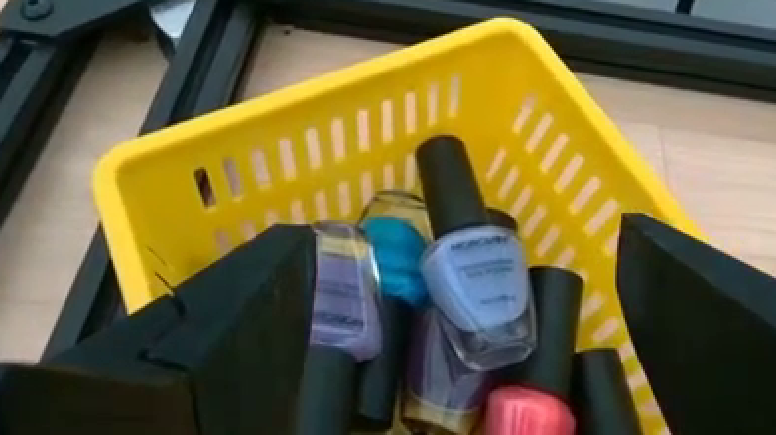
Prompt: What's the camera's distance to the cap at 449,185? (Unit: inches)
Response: Roughly 6.7 inches.

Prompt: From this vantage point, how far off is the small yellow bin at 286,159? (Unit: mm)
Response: Around 162 millimeters.

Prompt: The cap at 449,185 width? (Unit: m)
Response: Around 0.014 meters across.

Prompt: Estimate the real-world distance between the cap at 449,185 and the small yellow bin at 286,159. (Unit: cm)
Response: 4.3 centimeters or so.

